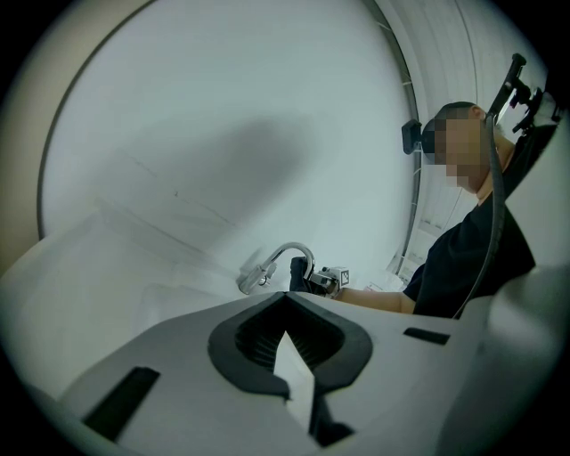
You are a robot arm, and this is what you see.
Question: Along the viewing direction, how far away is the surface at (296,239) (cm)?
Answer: 57.0 centimeters

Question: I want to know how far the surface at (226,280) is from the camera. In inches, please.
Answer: 16.5 inches

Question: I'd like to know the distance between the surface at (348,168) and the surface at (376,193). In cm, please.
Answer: 44.2 centimeters

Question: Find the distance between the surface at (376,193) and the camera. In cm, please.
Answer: 85.2 centimeters

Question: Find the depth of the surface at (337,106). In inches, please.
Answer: 16.6 inches

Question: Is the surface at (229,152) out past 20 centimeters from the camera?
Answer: Yes

